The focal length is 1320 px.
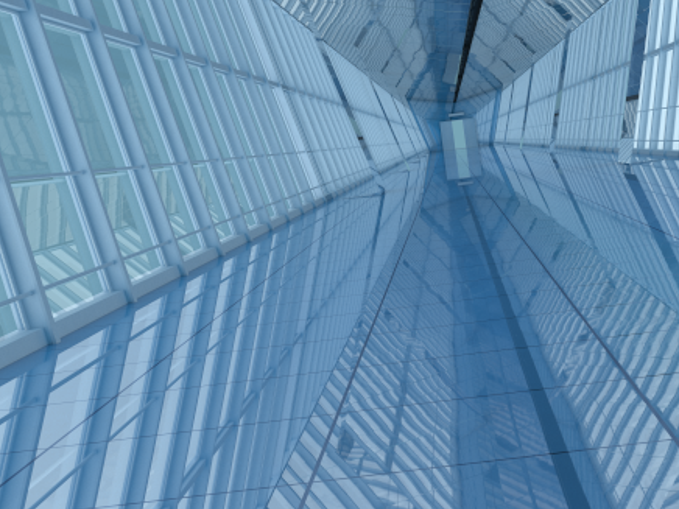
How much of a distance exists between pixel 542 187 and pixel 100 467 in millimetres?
16576

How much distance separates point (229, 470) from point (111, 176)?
19299 mm

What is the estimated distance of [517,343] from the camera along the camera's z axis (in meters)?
6.15

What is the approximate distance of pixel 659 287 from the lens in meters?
7.39

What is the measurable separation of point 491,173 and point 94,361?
2448 centimetres

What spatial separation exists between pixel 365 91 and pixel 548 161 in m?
11.1

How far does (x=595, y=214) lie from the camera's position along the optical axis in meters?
13.5

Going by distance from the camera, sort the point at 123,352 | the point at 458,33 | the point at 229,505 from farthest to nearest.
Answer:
1. the point at 458,33
2. the point at 123,352
3. the point at 229,505

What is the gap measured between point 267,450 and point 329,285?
5.14 metres

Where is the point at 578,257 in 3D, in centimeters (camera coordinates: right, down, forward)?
(160, 2, 949)

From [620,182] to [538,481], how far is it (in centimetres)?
1580

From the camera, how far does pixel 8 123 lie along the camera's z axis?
25611 millimetres

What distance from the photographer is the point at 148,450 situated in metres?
4.93

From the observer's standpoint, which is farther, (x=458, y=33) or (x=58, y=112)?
(x=458, y=33)

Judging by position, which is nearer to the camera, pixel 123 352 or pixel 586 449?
pixel 586 449

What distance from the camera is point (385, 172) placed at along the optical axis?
45.8 meters

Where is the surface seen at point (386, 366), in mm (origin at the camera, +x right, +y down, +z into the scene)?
(197, 420, 5998)

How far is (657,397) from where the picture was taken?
4.66 m

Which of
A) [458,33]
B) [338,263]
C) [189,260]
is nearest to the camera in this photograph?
[338,263]

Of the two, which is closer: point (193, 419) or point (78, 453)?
point (78, 453)

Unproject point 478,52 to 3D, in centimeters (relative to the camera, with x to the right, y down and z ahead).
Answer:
(492, -669, 4775)

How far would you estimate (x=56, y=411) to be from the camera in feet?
19.6

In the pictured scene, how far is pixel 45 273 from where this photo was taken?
2469 centimetres
